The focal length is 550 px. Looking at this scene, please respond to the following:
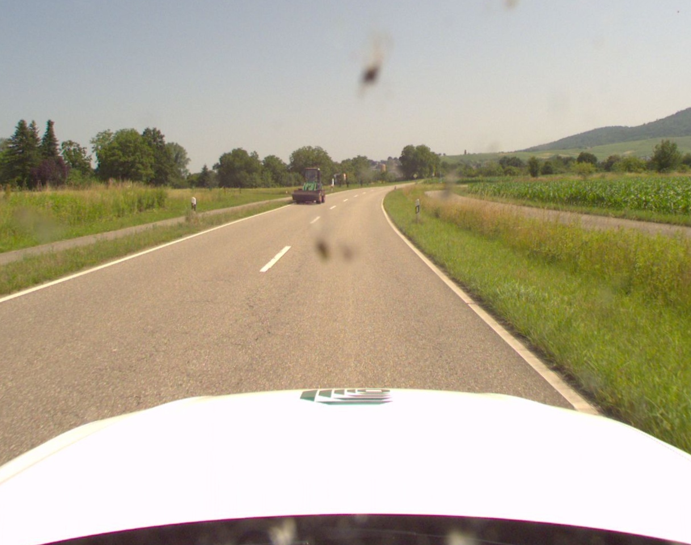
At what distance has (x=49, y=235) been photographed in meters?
18.2

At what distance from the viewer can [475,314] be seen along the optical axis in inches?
265

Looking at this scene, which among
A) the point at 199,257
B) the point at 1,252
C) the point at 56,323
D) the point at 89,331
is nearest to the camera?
the point at 89,331

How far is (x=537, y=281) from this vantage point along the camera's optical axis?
8072mm

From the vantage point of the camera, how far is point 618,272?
7.80 metres

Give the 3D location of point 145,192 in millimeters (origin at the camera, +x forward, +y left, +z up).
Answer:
(28635, 10583, 4216)

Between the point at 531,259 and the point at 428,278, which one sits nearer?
the point at 428,278

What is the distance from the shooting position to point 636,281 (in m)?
7.44

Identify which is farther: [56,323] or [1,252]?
[1,252]

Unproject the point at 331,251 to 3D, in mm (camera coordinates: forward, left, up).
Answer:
(12913, 330, 508)

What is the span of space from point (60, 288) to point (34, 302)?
1.07 m

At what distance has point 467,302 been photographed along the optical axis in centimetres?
729

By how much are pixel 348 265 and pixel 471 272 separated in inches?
113

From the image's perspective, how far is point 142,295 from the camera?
7806 mm

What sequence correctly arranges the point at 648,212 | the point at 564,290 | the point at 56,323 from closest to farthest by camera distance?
the point at 56,323
the point at 564,290
the point at 648,212

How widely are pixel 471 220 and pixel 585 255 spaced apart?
7983mm

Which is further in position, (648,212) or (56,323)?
(648,212)

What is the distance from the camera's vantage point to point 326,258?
1183cm

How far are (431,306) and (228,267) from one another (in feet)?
15.6

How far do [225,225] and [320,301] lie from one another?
13312mm

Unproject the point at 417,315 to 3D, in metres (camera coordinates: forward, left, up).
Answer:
(6.67, -0.85, -0.48)

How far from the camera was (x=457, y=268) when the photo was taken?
9349 millimetres

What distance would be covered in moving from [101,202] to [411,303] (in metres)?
20.8
